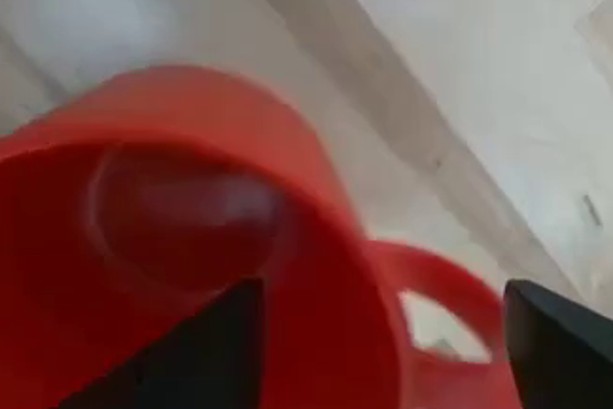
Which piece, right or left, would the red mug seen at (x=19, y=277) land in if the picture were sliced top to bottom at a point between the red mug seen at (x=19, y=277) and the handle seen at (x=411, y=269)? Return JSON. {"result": "left"}
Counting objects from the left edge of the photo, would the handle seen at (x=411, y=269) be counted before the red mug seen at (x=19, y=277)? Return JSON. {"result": "no"}
